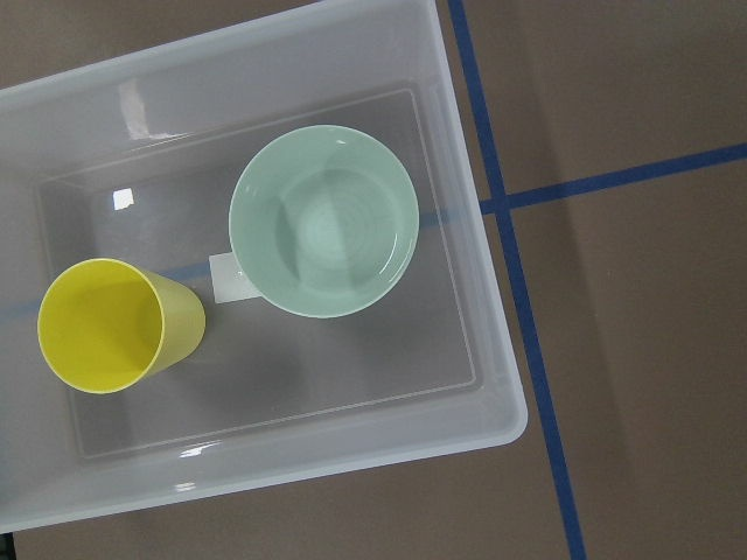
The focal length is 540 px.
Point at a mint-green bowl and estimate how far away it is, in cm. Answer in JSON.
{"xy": [322, 215], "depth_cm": 38.1}
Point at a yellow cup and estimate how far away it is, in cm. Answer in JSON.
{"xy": [118, 321], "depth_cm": 36.5}
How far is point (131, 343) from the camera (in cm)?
36.8
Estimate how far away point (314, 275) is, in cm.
38.0
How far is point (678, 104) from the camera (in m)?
0.361
